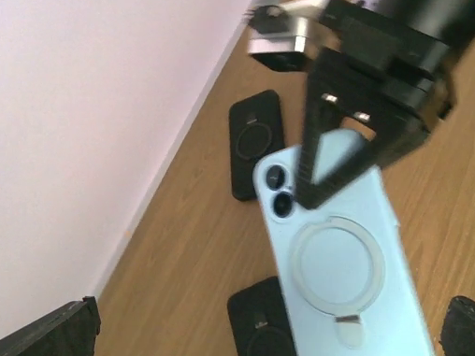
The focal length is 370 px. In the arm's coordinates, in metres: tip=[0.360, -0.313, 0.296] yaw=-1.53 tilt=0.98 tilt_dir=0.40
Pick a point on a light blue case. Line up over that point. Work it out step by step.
Light blue case: pixel (356, 320)
Spot straight below the gripper: (376, 340)
Gap right in the image: about -0.009 m
Gap up in the image: about 0.010 m
Image right, in the arm's axes = (cos(yaw), sin(yaw)) = (cos(-1.53), sin(-1.53)) = (0.041, -0.999)
Image up, in the arm's axes = (-sin(yaw), cos(yaw)) = (0.999, 0.041)
Move = gap right * image right + gap up * image up = -0.009 * (0.041, -0.999) + 0.010 * (0.999, 0.041) = (0.010, 0.009) m
Target = tip + move = (0.360, -0.313) + (0.010, 0.009) = (0.370, -0.304) m
Length of the move = sqrt(0.010^2 + 0.009^2) = 0.013 m
Already lined up (within 0.02 m)? 0.013 < 0.02, so yes
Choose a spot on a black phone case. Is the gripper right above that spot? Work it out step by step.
Black phone case: pixel (257, 136)
Spot straight below the gripper: (376, 340)
Gap right in the image: about -0.148 m
Gap up in the image: about 0.256 m
Image right, in the arm's axes = (cos(yaw), sin(yaw)) = (cos(-1.53), sin(-1.53)) = (0.041, -0.999)
Image up, in the arm's axes = (-sin(yaw), cos(yaw)) = (0.999, 0.041)
Move = gap right * image right + gap up * image up = -0.148 * (0.041, -0.999) + 0.256 * (0.999, 0.041) = (0.250, 0.158) m
Target = tip + move = (0.360, -0.313) + (0.250, 0.158) = (0.610, -0.155) m
Length of the move = sqrt(0.250^2 + 0.158^2) = 0.296 m
Lined up (within 0.02 m)? 0.296 >= 0.02, so no
